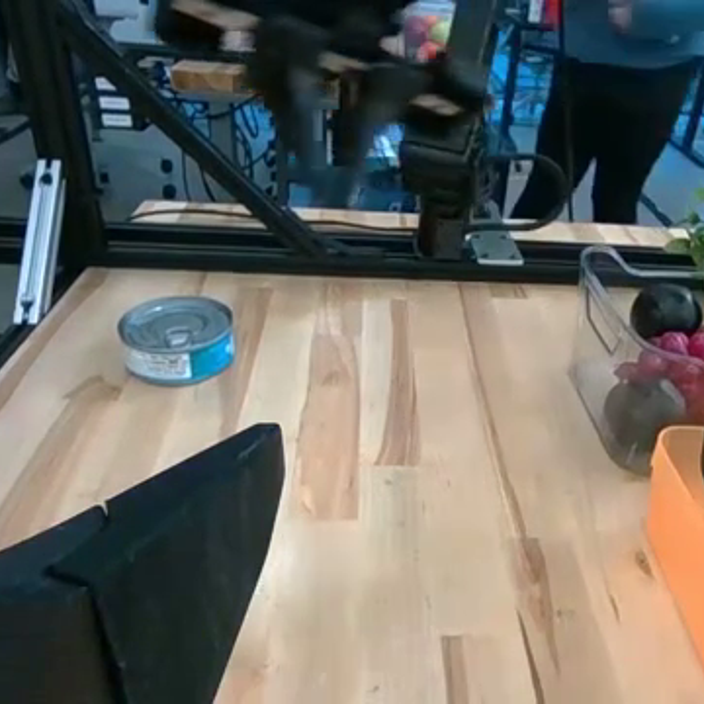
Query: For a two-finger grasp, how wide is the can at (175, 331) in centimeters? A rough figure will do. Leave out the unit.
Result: 8
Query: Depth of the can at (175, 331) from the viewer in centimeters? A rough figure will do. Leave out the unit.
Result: 49
